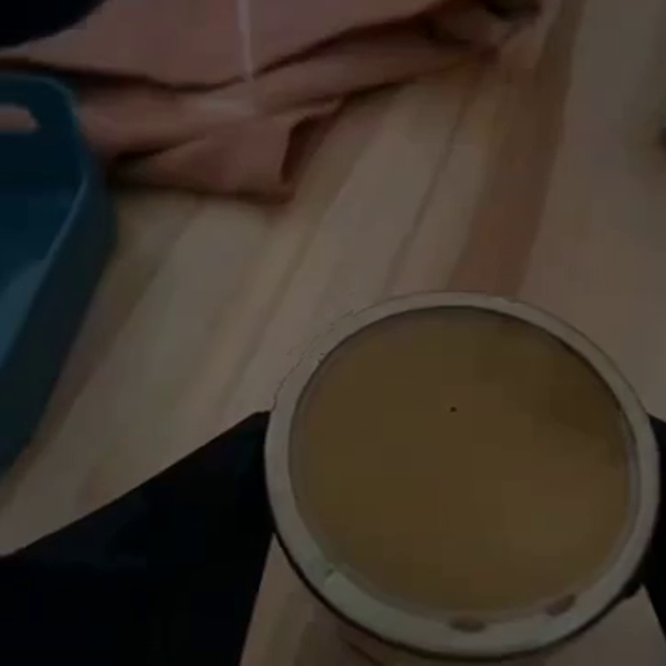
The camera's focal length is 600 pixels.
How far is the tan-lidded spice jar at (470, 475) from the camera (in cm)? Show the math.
Real size ≈ 5.7 cm
Endpoints: (267, 475), (659, 475)
Size in the image = 659 − 267 = 392 px
Depth = focal length × real size ÷ size in the image = 600 × 5.7 ÷ 392 = 8.7 cm
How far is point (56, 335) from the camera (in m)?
0.221
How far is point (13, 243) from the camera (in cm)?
26.5
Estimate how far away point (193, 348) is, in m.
0.233
